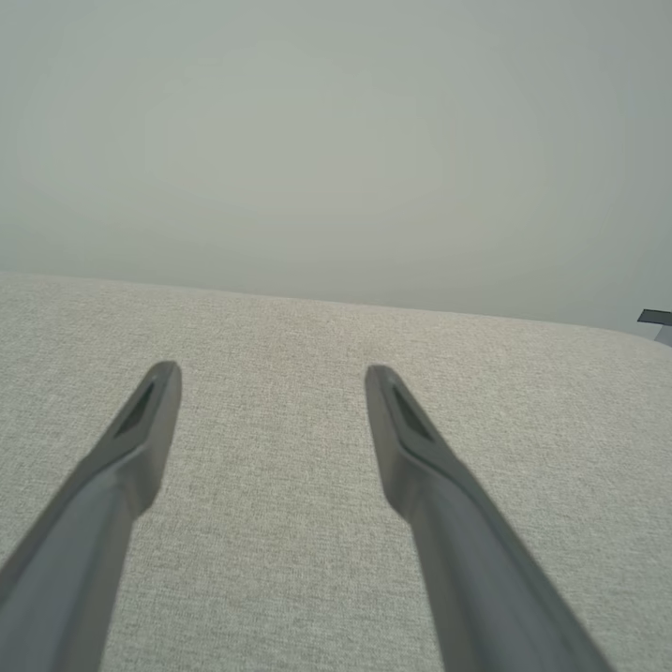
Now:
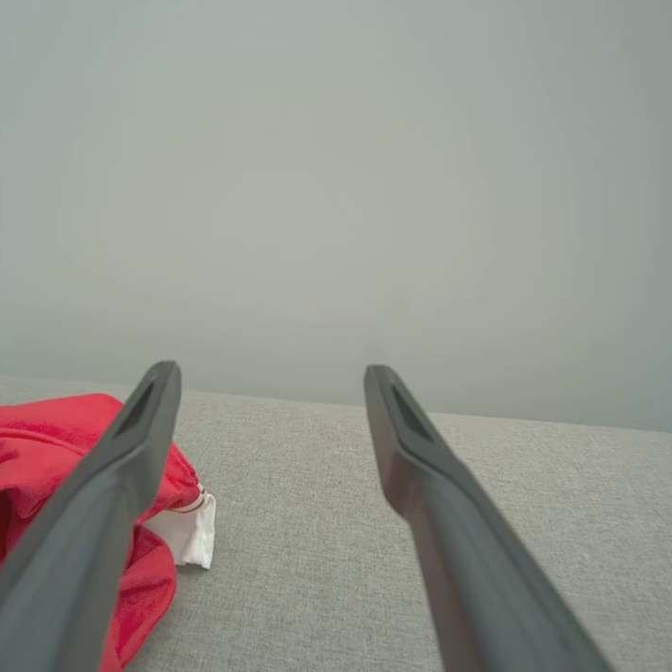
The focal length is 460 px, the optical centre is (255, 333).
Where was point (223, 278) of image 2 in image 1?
[188, 176]
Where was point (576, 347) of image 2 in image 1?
[524, 252]
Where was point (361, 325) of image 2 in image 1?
[324, 227]
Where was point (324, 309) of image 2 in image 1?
[289, 210]
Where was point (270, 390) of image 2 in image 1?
[235, 292]
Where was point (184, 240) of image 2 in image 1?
[147, 133]
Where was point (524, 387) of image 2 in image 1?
[473, 290]
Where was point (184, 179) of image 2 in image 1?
[146, 65]
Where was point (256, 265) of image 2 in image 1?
[222, 163]
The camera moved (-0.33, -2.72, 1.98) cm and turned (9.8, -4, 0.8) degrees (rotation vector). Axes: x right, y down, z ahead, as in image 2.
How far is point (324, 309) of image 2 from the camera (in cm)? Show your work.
Match in image 1: (289, 210)
Lens distortion: small
Without the rotation = (289, 210) rotated by (-9.8, 4, -0.8) degrees = (319, 290)
Parallax in y = 290 - 309 = -19 px
Pixels from centre = 290 - 333 = -43 px
Depth = (focal length * move down - pixels from centre * move ahead) / parallax = (460 * (-2.72) - (-43) * 1.98) / (-19) = (-1251.2 - (-85.14)) / (-19) = -1166.06 / (-19) = 61.4 cm
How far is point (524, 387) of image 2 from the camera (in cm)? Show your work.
Match in image 1: (473, 290)
Lens distortion: small
Without the rotation = (473, 290) rotated by (-9.8, 4, -0.8) degrees = (513, 365)
Parallax in y = 365 - 387 = -22 px
Pixels from centre = 365 - 333 = 32 px
Depth = (focal length * move down - pixels from centre * move ahead) / parallax = (460 * (-2.72) - 32 * 1.98) / (-22) = (-1251.2 - 63.36) / (-22) = -1314.56 / (-22) = 59.8 cm
